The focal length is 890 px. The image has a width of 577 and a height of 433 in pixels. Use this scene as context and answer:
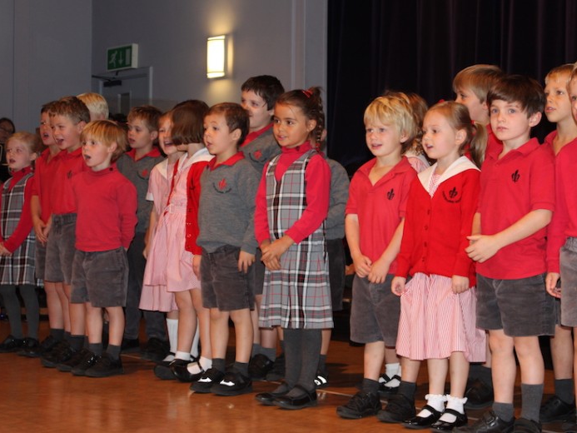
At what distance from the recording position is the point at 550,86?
131 inches

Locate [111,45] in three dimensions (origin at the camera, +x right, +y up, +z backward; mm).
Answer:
(-1929, 1861, -9734)

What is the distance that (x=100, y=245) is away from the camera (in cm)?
430

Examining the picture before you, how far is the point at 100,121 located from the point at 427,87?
2696mm

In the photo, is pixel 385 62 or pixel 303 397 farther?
pixel 385 62

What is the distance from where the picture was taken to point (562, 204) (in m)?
2.94

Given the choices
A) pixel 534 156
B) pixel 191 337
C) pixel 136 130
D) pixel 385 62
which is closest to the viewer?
pixel 534 156

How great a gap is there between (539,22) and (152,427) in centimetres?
371

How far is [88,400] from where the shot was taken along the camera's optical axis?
3694 millimetres

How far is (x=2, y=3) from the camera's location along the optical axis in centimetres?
980

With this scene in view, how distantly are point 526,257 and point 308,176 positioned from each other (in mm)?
998

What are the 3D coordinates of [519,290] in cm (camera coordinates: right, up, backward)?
(77, -25, -296)

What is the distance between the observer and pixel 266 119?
14.5 feet

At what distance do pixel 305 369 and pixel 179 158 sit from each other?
148 centimetres

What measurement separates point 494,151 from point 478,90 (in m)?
0.40

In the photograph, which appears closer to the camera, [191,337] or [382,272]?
[382,272]

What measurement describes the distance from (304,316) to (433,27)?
135 inches

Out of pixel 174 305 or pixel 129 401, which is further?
pixel 174 305

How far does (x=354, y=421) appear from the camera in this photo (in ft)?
10.8

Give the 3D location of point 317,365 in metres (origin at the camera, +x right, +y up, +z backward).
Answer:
(0.12, -0.62, -3.70)

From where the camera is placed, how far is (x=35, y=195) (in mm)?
4997

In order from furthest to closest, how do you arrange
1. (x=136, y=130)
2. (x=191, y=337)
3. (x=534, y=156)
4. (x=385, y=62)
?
(x=385, y=62)
(x=136, y=130)
(x=191, y=337)
(x=534, y=156)

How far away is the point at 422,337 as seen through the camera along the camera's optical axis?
10.4 feet
